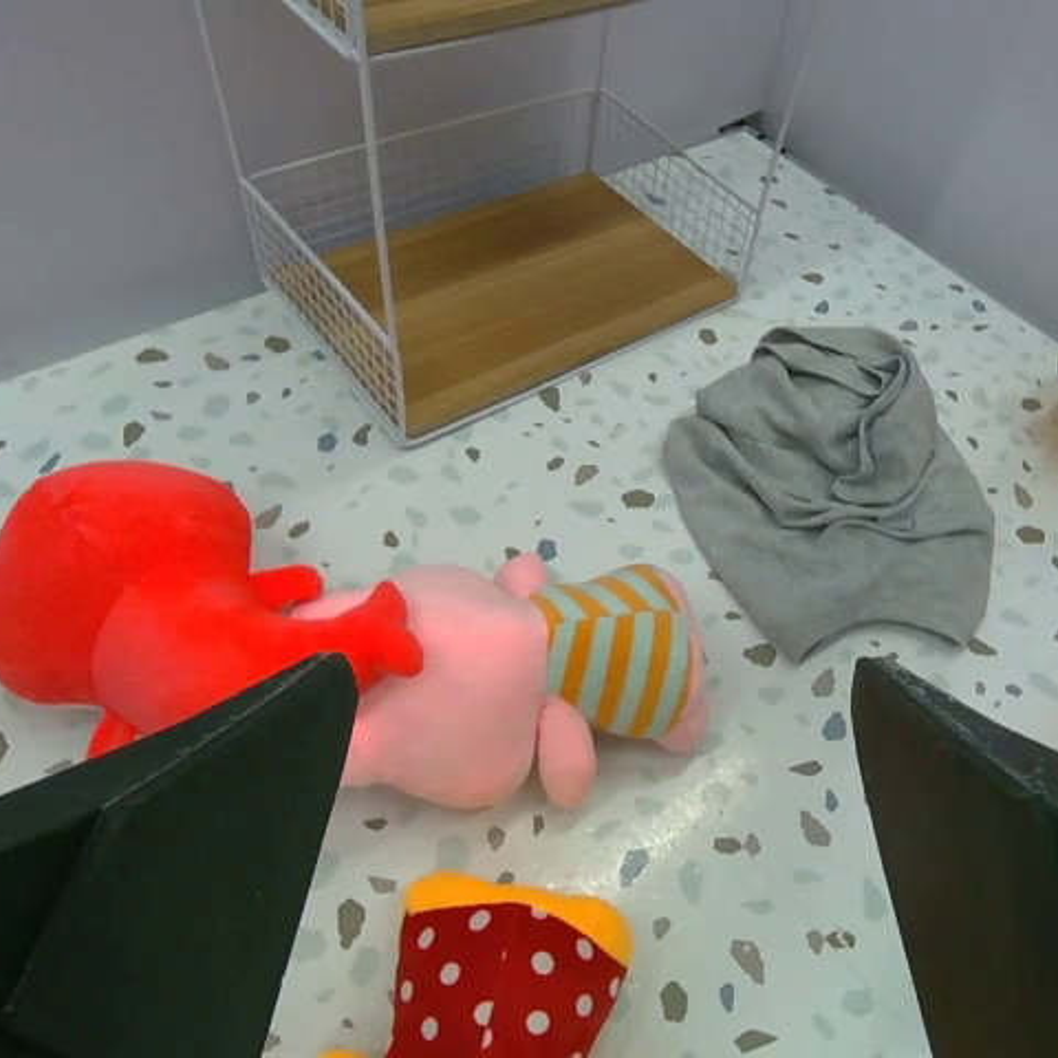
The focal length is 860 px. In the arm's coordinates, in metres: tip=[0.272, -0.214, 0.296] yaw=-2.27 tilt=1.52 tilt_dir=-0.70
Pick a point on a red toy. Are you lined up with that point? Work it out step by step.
Red toy: at (122, 605)
Spot straight below the gripper: (551, 967)
Offset right in the image ~ -0.187 m
Offset up in the image ~ 0.126 m
Image right, in the arm's axes = (cos(yaw), sin(yaw)) = (cos(-2.27), sin(-2.27)) = (-0.644, -0.765)
Image up, in the arm's axes = (-sin(yaw), cos(yaw)) = (0.765, -0.644)
Move = offset right * image right + offset up * image up = -0.187 * (-0.644, -0.765) + 0.126 * (0.765, -0.644) = (0.217, 0.062) m
New position = tip + move = (0.272, -0.214) + (0.217, 0.062) = (0.489, -0.152) m
Distance to move = sqrt(0.217**2 + 0.062**2) = 0.226 m
Lined up (within 0.02 m)? 0.226 >= 0.02, so no
